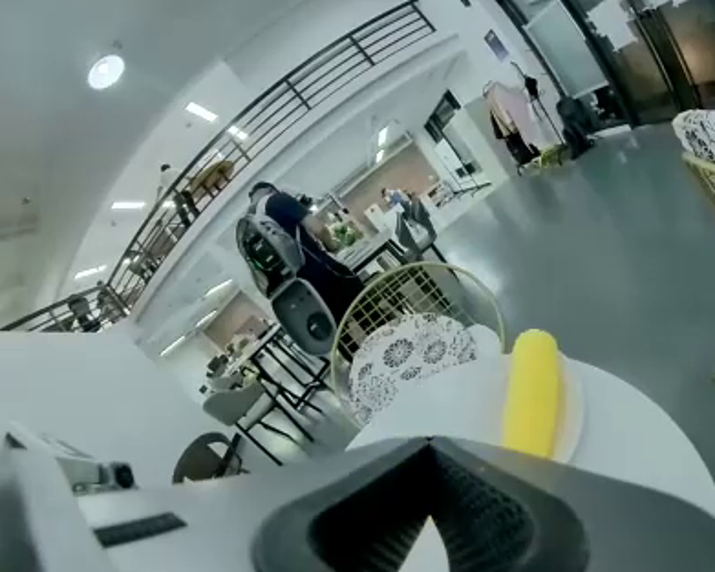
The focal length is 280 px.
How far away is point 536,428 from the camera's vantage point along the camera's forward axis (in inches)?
7.26

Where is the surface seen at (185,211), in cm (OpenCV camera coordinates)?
(-294.6, -126.3, 455.8)

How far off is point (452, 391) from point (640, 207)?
6.538ft

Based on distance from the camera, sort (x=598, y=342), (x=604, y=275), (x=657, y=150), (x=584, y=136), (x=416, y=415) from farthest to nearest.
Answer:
(x=584, y=136)
(x=657, y=150)
(x=604, y=275)
(x=598, y=342)
(x=416, y=415)

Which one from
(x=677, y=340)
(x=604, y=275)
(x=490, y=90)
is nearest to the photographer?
(x=677, y=340)

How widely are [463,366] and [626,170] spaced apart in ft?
8.836

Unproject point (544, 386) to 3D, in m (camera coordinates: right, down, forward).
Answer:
(0.166, 0.093, 0.203)

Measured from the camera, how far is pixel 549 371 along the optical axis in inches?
8.31

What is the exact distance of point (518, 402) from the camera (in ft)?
0.681

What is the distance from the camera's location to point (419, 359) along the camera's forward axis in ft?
2.560

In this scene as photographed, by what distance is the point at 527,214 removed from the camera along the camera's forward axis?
2419mm

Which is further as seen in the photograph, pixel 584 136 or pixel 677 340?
pixel 584 136

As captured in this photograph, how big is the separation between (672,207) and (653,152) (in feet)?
3.675

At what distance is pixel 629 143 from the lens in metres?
1.852

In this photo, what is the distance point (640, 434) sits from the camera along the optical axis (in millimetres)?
124

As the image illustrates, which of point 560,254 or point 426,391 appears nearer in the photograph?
point 426,391

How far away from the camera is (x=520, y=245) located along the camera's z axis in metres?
2.055

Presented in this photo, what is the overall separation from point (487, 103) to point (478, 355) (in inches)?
169.77

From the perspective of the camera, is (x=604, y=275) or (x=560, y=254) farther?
(x=560, y=254)

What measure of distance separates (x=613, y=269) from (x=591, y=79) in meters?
3.098

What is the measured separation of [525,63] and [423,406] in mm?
4454

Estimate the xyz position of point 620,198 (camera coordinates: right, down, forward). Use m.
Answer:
(1.881, -0.716, 1.410)

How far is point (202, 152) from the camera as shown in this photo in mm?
4380
